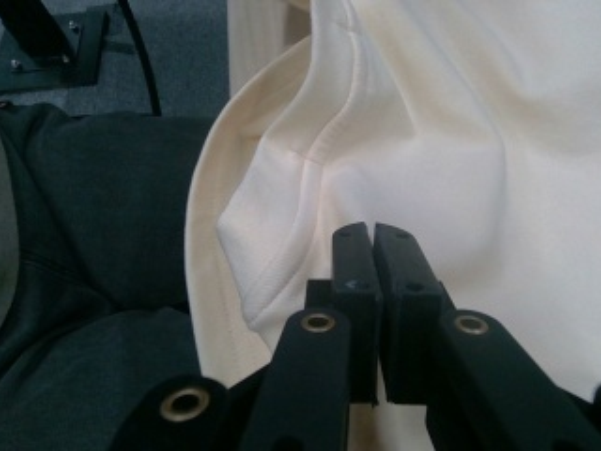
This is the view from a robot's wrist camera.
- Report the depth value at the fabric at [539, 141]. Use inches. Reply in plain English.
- Seen from the camera, the fabric at [539, 141] lies at a depth of 7.6 inches.
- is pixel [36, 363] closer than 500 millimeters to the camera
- Yep.
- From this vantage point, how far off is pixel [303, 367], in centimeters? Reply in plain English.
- The range from the camera to pixel [303, 367] is 6.0 centimeters.
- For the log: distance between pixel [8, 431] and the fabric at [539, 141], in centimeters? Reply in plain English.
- distance from pixel [8, 431] to the fabric at [539, 141] is roughly 34.6 centimeters
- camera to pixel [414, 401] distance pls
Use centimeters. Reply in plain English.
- From where the picture was taken, pixel [414, 401] is about 7.7 centimeters away.
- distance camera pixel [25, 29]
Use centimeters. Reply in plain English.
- Pixel [25, 29] lies at roughly 108.6 centimeters from the camera.
